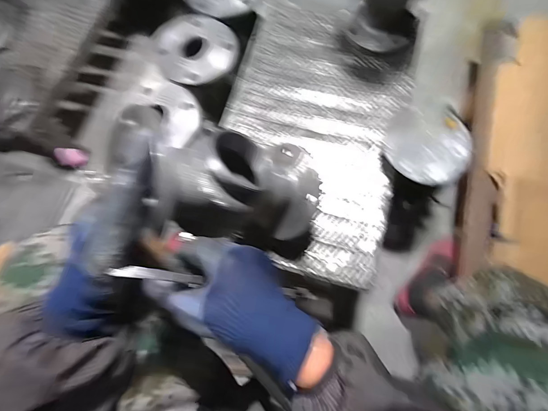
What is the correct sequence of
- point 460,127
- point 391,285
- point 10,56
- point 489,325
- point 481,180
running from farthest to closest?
1. point 10,56
2. point 391,285
3. point 481,180
4. point 460,127
5. point 489,325

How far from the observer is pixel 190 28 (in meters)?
0.607

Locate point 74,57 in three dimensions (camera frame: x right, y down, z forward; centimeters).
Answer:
(-52.8, -39.4, 77.0)

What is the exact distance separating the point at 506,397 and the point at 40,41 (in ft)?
3.999

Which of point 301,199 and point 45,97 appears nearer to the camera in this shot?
point 301,199

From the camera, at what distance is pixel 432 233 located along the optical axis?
0.735m

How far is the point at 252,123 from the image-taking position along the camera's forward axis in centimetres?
63.6

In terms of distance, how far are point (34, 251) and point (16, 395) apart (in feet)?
0.429

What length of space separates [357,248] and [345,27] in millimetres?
540

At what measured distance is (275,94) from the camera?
25.71 inches

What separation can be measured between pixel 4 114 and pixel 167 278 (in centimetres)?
76.3

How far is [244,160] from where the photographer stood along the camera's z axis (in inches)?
15.96

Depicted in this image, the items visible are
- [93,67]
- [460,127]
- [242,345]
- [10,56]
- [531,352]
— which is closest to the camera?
[242,345]

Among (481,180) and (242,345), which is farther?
(481,180)

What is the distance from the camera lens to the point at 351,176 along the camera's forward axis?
1.923ft

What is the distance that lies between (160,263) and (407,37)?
70.8cm

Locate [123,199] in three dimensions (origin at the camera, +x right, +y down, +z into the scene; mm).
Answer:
(-119, -5, 230)

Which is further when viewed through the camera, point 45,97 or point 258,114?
point 45,97

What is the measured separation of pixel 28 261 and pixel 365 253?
484 millimetres

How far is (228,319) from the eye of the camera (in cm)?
23.4

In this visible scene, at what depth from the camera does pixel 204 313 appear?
0.232m

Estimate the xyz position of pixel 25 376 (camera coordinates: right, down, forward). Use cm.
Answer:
(-17.8, 12.3, 20.9)

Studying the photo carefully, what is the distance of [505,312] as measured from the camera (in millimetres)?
346
